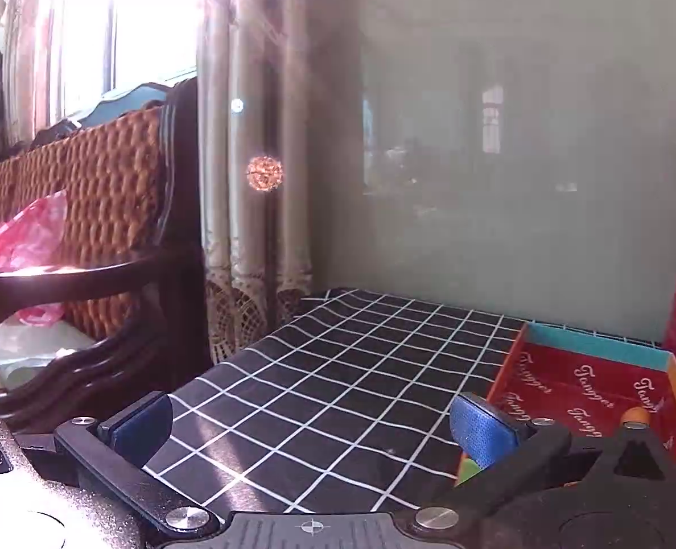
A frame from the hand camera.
The 3D distance between the spot at pixel (137, 61) and the spot at pixel (154, 123) comes to 57.2 cm.
The 3D distance between the spot at pixel (556, 355) and the spot at pixel (470, 116) comes to 36.5 cm.
The 3D distance between the spot at pixel (561, 404) and the spot at pixel (33, 296) comes to 62.2 cm.
The distance between the camera and the spot at pixel (470, 116) comes out to 57.3 cm.
Seen from the camera, the spot at pixel (33, 296) lies at a depth of 45.2 cm.
Seen from the camera, the spot at pixel (569, 530) lies at a depth of 5.1 cm.
